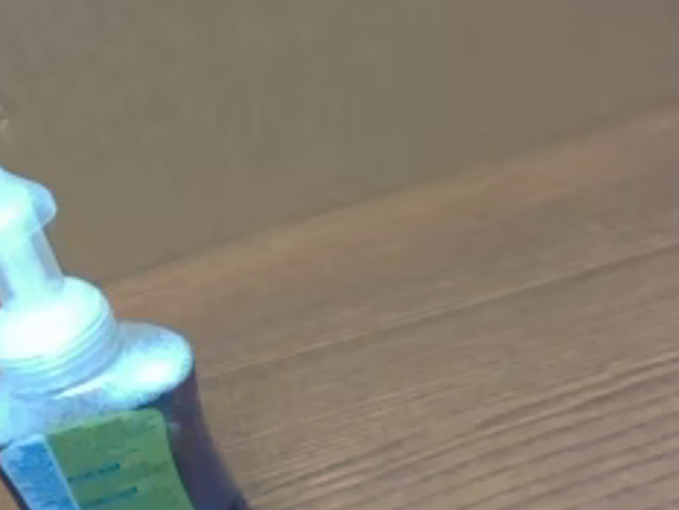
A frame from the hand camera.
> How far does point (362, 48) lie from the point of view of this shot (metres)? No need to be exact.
Around 0.58 m.
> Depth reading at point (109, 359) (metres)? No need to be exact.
About 0.30 m from the camera.
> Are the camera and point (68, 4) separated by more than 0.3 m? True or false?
true
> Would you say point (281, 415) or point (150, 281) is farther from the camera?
Point (150, 281) lies farther out.
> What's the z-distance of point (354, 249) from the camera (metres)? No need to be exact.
Point (354, 249) sits about 0.57 m away.
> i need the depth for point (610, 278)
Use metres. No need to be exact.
Maybe 0.47 m.
